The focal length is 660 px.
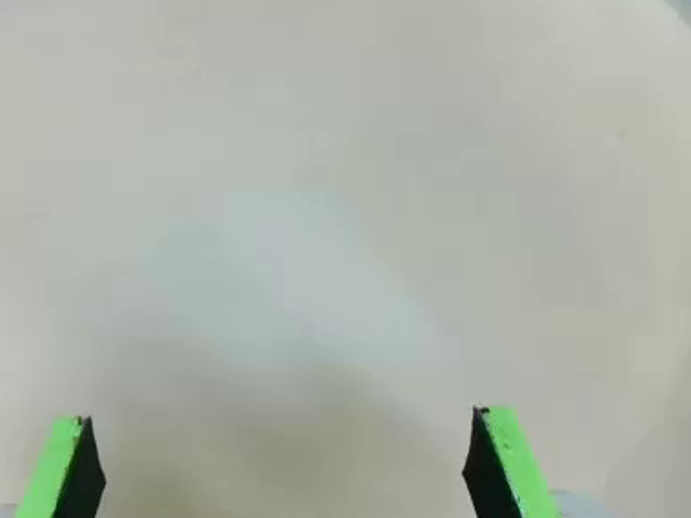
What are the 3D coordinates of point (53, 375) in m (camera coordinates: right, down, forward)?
(-0.109, 0.044, 0.231)

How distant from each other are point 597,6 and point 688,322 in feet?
0.550

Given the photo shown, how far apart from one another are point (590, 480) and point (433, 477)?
0.267ft

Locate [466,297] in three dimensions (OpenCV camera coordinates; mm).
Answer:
(51, 16, 278)

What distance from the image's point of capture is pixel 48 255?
235mm

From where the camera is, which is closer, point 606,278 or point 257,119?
point 257,119

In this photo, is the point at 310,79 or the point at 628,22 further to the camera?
the point at 628,22

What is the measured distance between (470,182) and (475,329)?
0.063m

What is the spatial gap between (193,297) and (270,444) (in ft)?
0.212

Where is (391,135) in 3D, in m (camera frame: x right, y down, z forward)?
(0.020, -0.052, 0.276)

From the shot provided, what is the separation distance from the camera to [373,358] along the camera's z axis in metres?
0.265

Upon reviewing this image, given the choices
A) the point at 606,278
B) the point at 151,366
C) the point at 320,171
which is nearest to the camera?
the point at 151,366

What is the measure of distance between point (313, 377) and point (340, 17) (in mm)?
153

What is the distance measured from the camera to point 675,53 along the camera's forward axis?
0.328m

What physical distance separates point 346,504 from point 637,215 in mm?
193

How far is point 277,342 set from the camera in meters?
0.255

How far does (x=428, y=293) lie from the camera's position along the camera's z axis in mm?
274

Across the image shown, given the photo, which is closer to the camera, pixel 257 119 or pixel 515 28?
pixel 257 119

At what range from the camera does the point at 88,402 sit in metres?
0.234

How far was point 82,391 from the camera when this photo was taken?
23.4 centimetres

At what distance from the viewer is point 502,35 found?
0.297 metres

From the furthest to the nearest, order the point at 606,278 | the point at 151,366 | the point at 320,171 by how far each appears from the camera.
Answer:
the point at 606,278 > the point at 320,171 > the point at 151,366

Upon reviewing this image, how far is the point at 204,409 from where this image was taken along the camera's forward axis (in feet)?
0.805
